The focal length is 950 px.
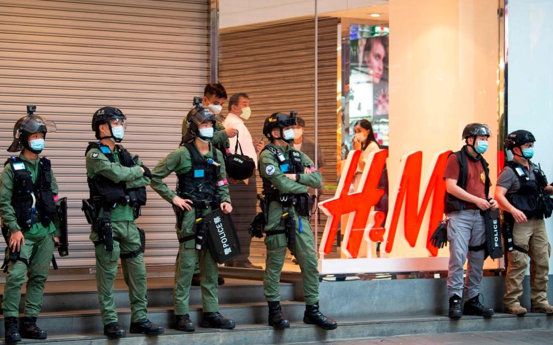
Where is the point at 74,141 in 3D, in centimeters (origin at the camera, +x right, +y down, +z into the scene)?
(-214, -33, 999)

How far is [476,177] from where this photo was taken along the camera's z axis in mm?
9753

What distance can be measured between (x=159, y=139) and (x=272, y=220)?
211 centimetres

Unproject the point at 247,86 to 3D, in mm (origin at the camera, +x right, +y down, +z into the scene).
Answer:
(-307, -921, 10140)

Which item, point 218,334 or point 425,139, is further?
point 425,139

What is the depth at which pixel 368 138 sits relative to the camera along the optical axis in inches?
398

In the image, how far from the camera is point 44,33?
994 centimetres

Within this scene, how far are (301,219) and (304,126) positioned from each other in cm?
112

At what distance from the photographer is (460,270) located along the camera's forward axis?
967 cm

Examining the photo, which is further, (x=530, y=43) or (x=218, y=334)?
(x=530, y=43)

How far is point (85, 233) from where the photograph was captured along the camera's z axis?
1000cm

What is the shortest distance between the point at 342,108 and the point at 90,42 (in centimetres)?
280

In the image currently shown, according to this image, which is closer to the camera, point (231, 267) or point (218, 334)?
point (218, 334)

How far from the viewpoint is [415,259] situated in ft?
33.1

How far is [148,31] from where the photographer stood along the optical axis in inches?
411

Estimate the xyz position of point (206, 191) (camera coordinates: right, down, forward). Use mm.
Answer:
(-634, 174, 8590)

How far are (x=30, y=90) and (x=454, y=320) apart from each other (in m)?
4.96

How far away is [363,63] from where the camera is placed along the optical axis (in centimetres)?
1014

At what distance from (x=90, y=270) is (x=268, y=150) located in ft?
8.10

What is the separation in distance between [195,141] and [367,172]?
2.24m

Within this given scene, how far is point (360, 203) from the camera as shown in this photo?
393 inches
